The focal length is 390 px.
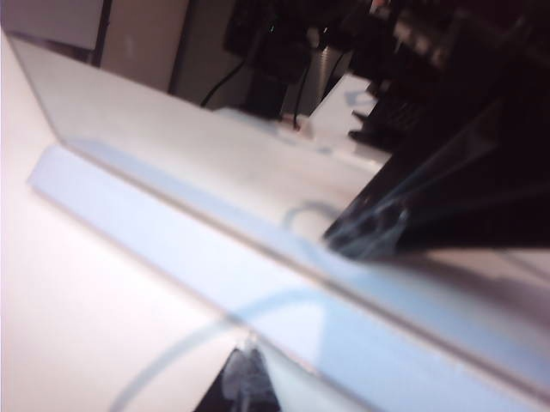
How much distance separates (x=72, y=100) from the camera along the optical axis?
0.142 m

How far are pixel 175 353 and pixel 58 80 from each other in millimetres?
110

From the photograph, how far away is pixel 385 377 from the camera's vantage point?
86mm

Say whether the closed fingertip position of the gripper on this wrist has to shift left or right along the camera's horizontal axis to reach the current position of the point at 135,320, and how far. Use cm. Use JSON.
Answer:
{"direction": "left", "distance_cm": 3.1}

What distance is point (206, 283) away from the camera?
10.5cm

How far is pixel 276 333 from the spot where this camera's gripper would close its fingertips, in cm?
1.0

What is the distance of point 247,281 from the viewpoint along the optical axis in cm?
10.2

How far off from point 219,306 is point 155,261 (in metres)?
0.024

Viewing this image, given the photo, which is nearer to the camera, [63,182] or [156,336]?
[156,336]

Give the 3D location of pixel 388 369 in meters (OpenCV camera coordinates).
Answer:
(0.024, 0.036, 0.086)

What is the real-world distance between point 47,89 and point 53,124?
1.6cm

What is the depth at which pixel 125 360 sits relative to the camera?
107mm

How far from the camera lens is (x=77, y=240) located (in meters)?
0.123

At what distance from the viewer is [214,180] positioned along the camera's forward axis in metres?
0.121

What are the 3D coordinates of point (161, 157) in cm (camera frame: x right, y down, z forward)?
(-3.9, -1.5, 12.7)

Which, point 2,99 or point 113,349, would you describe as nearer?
point 113,349

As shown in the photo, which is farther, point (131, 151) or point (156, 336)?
point (131, 151)

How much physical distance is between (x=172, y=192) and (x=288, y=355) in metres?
0.059

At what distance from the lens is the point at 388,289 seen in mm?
96

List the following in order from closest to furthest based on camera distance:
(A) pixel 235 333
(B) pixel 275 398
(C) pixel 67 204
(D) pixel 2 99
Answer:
(B) pixel 275 398
(A) pixel 235 333
(C) pixel 67 204
(D) pixel 2 99

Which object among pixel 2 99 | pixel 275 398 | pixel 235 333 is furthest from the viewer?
pixel 2 99

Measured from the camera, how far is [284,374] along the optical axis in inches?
3.56

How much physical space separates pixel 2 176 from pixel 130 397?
0.093 m

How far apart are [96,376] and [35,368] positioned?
0.077ft

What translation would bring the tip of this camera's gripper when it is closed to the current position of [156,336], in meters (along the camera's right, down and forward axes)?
(-0.024, -0.002, 0.011)

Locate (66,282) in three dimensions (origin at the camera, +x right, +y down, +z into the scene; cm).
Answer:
(-6.5, 2.4, 12.0)
